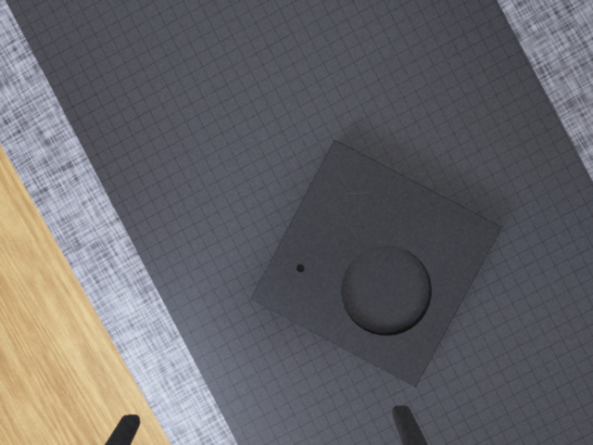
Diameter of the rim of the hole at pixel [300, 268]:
0.2 inches
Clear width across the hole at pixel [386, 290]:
2.0 inches
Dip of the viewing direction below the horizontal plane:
88°
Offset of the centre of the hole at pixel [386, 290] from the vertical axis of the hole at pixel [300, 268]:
1.9 inches
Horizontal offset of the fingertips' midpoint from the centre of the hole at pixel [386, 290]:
2.6 inches
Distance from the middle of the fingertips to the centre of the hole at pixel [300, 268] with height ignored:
1.7 inches
